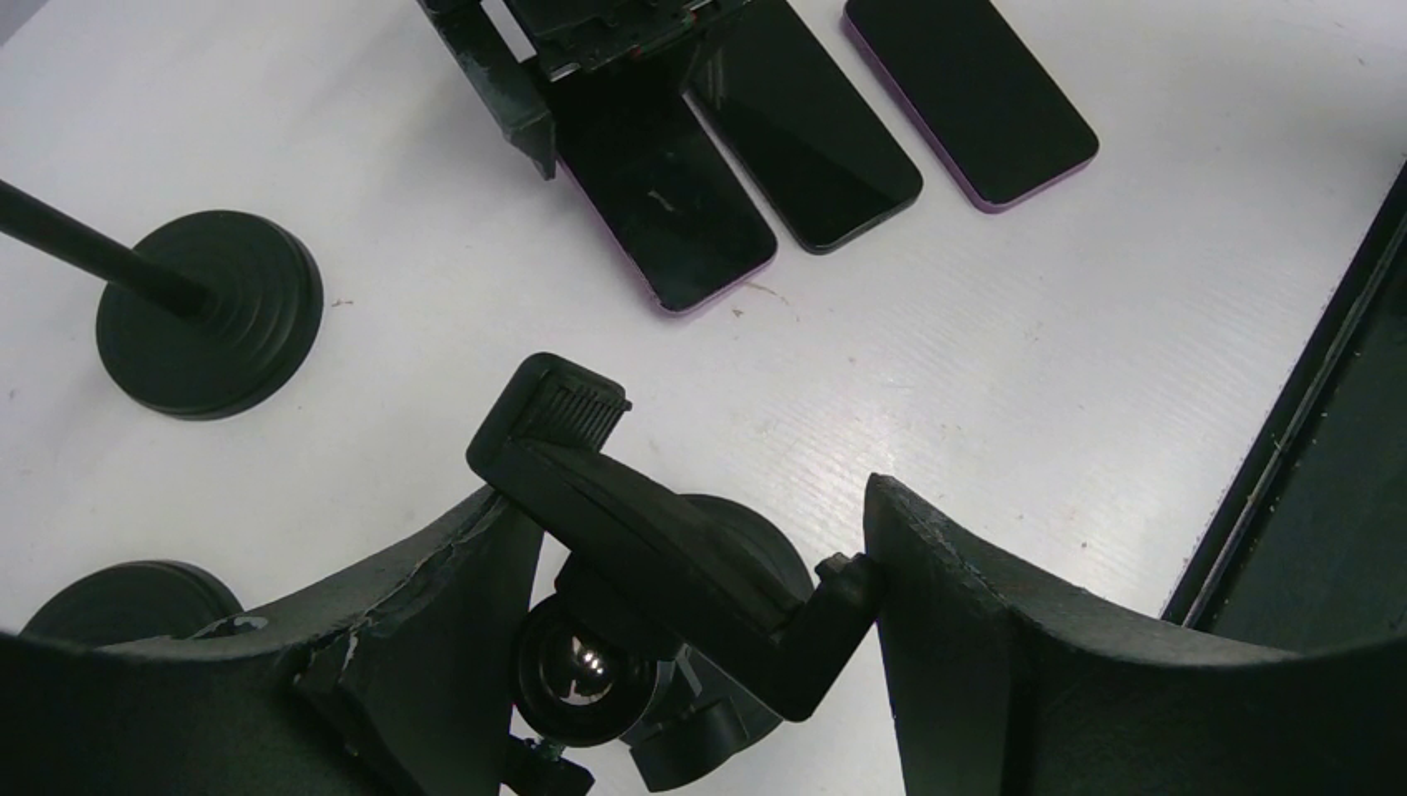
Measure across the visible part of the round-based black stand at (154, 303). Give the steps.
Actual size ≈ 9.6 cm
Edges: (142, 403), (164, 225)
Apparent size = sqrt((164 - 142)^2 + (403 - 225)^2) = 179 px
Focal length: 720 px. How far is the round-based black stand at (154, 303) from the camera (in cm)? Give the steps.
Distance = focal length * actual size / apparent size = 720 * 9.6 / 179 = 38.6 cm
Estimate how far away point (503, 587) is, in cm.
11.5
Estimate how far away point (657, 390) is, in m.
0.352
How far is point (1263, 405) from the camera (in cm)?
33.0
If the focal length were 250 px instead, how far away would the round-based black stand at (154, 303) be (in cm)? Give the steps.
Distance = focal length * actual size / apparent size = 250 * 9.6 / 179 = 13.4 cm
